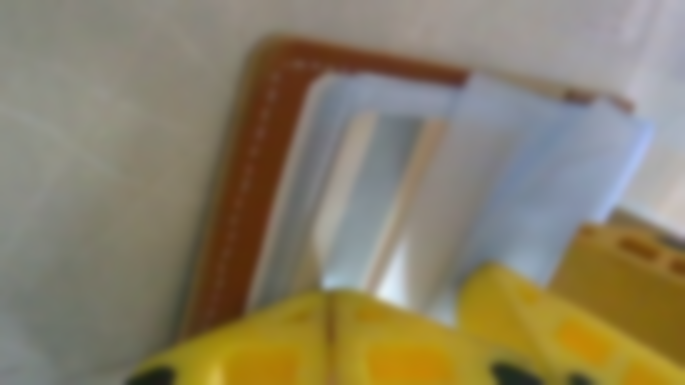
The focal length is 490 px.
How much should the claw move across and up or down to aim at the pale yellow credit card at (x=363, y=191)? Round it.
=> In its own frame, the gripper should go toward the pale yellow credit card at (x=363, y=191) by 1 centimetre right and 2 centimetres up.
